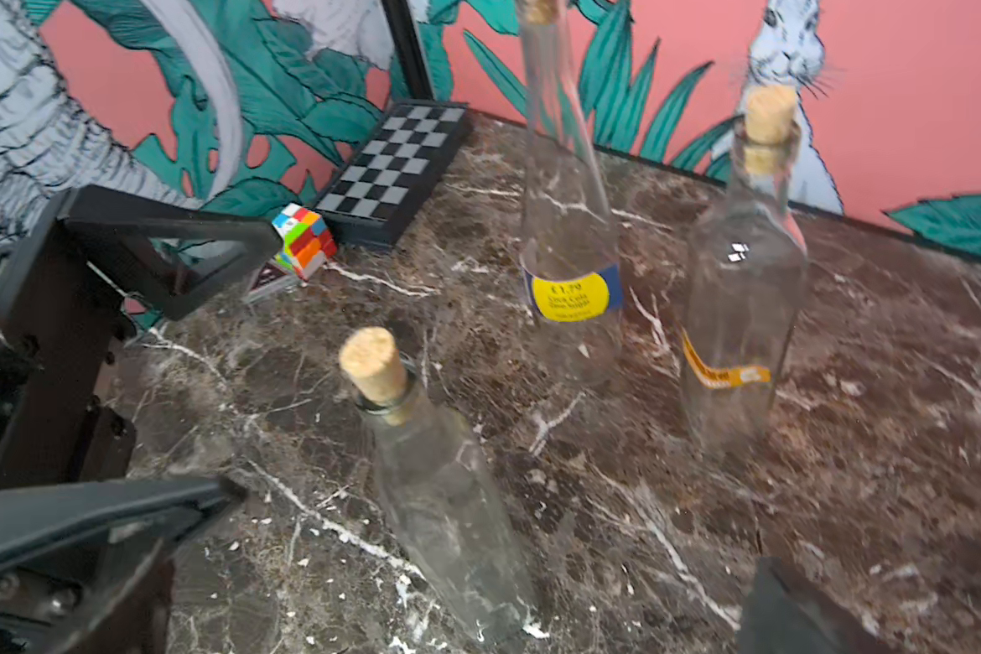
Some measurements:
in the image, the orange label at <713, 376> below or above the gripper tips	Above.
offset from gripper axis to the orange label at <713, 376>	6.7 inches right and 5.5 inches down.
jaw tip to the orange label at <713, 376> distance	12.8 inches.
